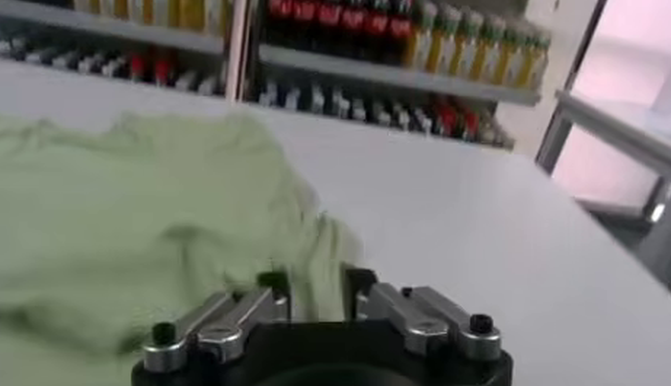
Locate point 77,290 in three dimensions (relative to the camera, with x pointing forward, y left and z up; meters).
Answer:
(0.271, 0.150, -0.057)

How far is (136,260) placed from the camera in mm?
306

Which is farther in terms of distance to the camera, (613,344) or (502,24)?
(502,24)

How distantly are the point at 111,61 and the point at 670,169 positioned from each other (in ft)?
4.909

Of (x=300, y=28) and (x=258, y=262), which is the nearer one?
(x=258, y=262)

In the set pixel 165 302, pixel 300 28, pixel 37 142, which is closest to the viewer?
pixel 165 302

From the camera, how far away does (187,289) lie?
29.4 centimetres

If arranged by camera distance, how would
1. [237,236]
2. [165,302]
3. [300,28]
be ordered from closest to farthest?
1. [165,302]
2. [237,236]
3. [300,28]

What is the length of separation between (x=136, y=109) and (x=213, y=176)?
20.9cm

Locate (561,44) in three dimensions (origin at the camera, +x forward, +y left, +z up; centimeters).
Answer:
(166.3, -77.6, 51.0)

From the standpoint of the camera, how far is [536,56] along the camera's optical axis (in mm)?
1473

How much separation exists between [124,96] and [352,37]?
37.98 inches

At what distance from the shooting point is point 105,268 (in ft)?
0.962

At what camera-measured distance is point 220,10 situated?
137.1 centimetres

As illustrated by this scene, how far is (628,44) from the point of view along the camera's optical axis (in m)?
2.088

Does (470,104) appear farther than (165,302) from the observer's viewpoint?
Yes

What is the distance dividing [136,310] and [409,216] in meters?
0.261

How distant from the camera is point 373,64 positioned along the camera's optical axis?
143.7 centimetres

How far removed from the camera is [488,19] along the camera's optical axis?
1449 mm

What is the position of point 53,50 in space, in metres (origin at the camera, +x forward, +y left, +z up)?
(1.479, 0.891, 0.449)

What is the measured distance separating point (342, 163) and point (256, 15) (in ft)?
3.042

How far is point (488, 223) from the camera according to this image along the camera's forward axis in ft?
1.523

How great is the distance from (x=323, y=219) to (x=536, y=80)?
1.328 m
